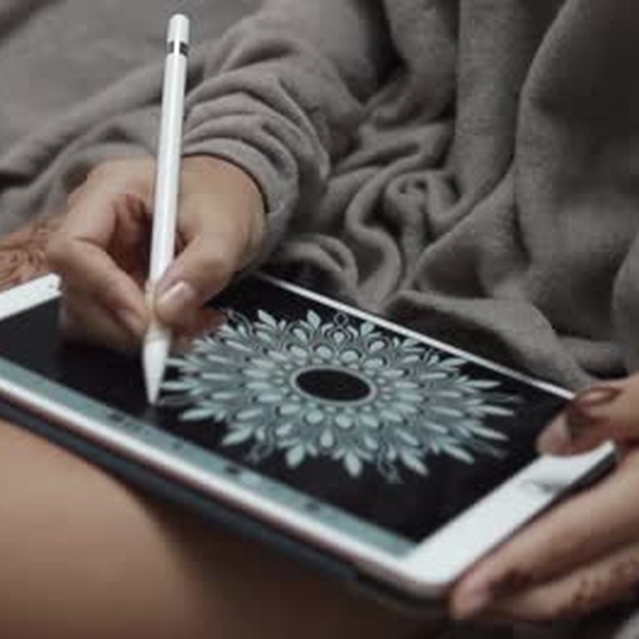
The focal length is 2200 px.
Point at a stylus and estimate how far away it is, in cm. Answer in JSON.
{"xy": [163, 199], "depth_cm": 89.8}
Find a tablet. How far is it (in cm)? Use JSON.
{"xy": [291, 424], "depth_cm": 83.9}
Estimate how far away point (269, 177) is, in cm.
98.3
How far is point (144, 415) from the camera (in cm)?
83.0
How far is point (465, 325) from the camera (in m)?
0.96
